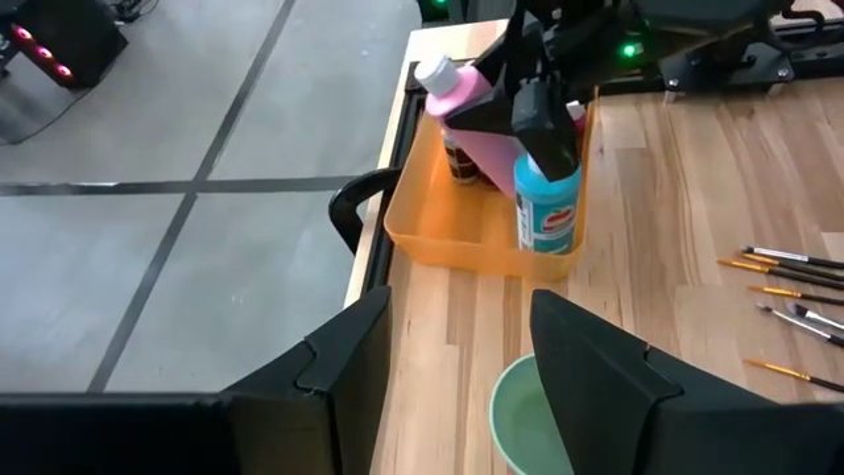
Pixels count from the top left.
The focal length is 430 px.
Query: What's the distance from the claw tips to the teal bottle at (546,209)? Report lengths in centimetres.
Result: 23.7
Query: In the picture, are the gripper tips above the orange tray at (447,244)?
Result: no
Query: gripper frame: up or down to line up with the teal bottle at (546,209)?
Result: down
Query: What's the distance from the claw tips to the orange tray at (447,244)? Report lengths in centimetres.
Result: 29.2
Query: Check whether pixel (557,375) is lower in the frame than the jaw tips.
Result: yes
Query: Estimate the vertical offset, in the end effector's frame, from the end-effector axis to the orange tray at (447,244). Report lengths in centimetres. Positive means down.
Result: 8.4
